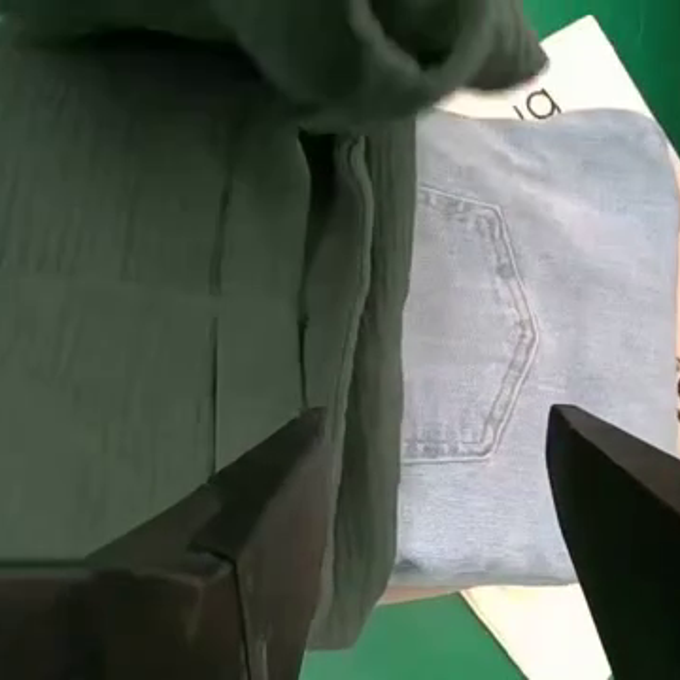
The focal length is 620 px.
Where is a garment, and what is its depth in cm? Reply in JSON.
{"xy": [541, 310], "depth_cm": 31.9}
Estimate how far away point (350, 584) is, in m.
0.251
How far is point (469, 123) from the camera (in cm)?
34.2
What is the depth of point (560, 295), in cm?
32.4
